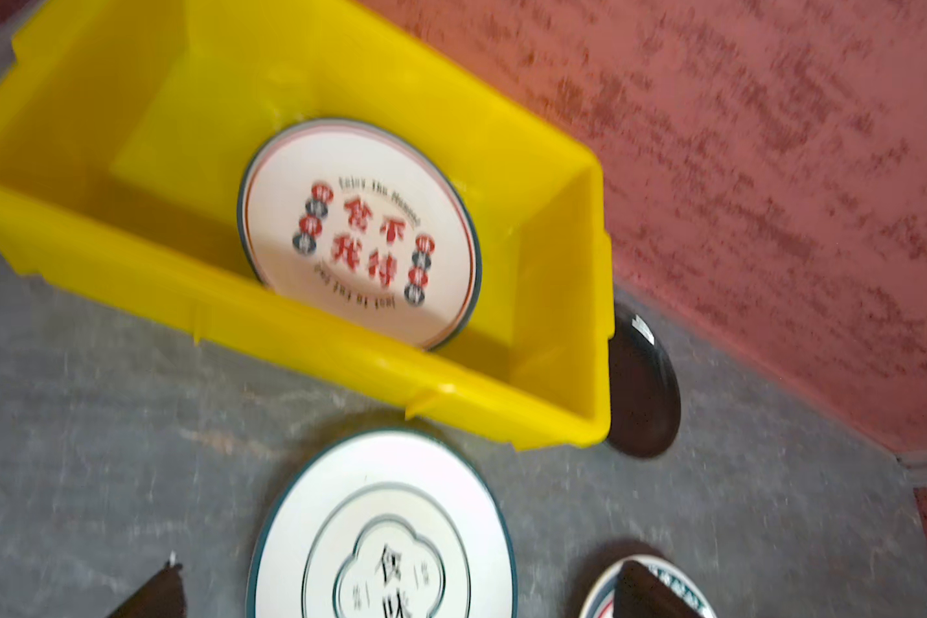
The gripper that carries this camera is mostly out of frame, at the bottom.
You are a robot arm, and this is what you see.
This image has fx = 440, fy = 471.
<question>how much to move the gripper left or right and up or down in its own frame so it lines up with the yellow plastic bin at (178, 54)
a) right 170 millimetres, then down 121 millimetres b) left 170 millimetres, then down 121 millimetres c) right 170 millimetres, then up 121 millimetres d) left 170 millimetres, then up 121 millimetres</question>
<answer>d) left 170 millimetres, then up 121 millimetres</answer>
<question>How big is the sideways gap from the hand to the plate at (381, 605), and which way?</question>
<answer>left 10 millimetres</answer>
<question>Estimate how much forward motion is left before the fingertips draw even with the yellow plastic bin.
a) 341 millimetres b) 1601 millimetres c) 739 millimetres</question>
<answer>a) 341 millimetres</answer>
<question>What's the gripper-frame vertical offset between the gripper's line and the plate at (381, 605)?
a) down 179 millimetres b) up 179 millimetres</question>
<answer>a) down 179 millimetres</answer>
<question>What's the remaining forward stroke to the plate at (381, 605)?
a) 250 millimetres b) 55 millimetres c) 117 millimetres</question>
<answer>c) 117 millimetres</answer>
